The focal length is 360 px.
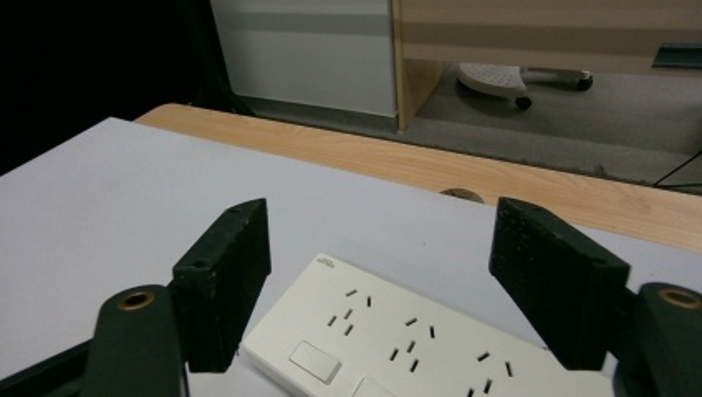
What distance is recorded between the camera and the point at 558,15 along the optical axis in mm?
1069

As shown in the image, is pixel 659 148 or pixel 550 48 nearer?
pixel 550 48

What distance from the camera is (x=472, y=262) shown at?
275 millimetres

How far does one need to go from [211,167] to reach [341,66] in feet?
3.87

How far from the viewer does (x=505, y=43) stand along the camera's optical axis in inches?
46.41

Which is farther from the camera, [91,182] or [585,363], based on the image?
[91,182]

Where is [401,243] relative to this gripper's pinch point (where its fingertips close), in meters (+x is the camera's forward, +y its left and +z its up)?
(0.185, -0.034, -0.029)

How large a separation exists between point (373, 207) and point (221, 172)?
18.9cm

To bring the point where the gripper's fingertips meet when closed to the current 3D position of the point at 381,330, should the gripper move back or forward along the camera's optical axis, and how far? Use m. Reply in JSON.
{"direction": "forward", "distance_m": 0.104}

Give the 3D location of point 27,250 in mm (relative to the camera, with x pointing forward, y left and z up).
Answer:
(352, 318, -50)

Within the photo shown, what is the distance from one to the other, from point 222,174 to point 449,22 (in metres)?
1.10

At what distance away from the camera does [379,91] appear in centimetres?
147.2

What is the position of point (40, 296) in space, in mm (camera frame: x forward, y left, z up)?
(304, 263, -83)

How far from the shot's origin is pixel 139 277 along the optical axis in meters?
0.31

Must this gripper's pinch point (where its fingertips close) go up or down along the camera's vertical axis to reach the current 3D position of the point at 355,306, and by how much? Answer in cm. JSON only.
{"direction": "down", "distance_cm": 6.1}

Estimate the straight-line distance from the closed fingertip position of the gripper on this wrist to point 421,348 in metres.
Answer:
0.12

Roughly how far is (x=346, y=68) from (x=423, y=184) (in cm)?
121.5

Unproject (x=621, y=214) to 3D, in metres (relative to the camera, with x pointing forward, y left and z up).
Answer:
(0.315, -0.241, -0.013)

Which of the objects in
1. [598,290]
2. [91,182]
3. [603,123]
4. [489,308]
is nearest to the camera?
[598,290]

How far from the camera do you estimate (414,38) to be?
4.280ft

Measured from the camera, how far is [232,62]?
1718mm

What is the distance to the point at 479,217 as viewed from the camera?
0.31 meters

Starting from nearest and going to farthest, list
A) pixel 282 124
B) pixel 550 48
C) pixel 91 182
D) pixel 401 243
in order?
pixel 401 243
pixel 91 182
pixel 282 124
pixel 550 48

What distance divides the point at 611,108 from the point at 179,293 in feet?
6.15

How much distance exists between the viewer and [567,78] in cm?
170.4

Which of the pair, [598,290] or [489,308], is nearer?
[598,290]

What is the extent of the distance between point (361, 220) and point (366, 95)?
1274 millimetres
